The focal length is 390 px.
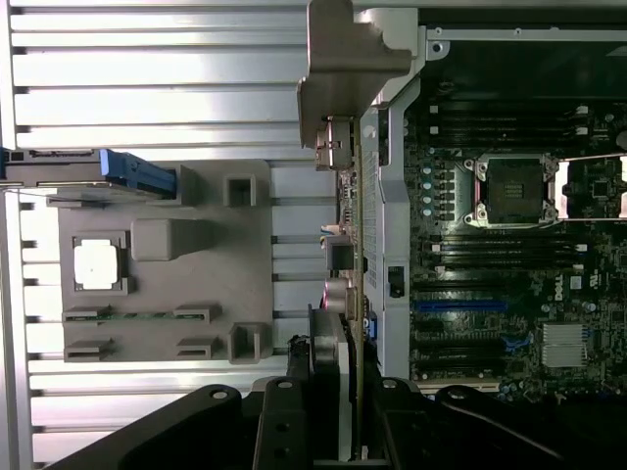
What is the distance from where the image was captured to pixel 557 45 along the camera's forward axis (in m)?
0.246

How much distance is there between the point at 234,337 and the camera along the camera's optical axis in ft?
1.235

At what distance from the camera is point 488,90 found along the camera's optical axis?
357mm

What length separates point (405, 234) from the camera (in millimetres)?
239

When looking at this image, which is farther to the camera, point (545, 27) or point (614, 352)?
point (614, 352)

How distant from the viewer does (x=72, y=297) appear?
39.7cm

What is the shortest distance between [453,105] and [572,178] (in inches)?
5.74

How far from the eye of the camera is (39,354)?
41.1 cm

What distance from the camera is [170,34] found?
15.53 inches

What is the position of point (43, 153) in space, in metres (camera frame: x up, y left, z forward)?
(0.056, 0.175, 0.247)

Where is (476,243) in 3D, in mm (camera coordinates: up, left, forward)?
(-4, -167, 391)

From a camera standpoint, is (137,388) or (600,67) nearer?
(600,67)

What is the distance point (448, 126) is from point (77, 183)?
0.326 m

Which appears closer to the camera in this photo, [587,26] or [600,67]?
[587,26]

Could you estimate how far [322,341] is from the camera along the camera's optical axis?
0.128m

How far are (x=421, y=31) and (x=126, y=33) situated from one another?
0.316m
